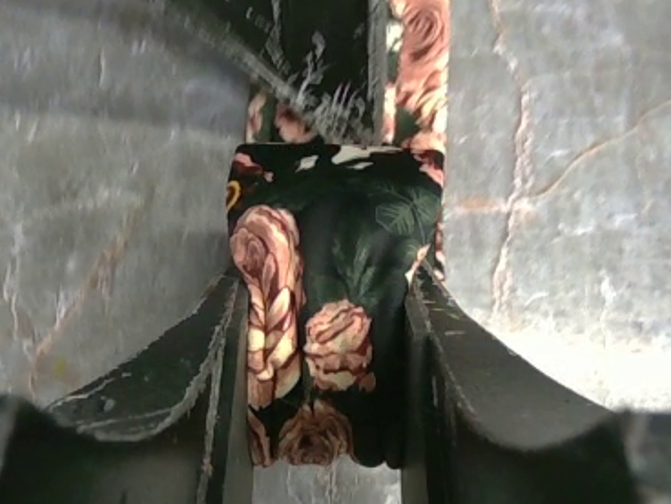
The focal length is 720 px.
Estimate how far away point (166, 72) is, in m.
0.204
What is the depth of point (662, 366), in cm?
18.5
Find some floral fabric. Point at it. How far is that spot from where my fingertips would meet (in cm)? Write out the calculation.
Where the fingertips would meet: at (334, 271), depth ~ 14.9 cm
Floral fabric: at (334, 223), depth ~ 12.2 cm
Ahead = object depth - fingertip depth = 12.2 - 14.9 = -2.7 cm
Right of the fingertips ~ 0.0 cm
Down from the fingertips ~ -1.1 cm
Straight-line distance = sqrt(ahead**2 + right**2 + down**2) = sqrt((-2.7)**2 + 0.0**2 + (-1.1)**2) = 2.9 cm
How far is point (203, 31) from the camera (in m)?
0.163
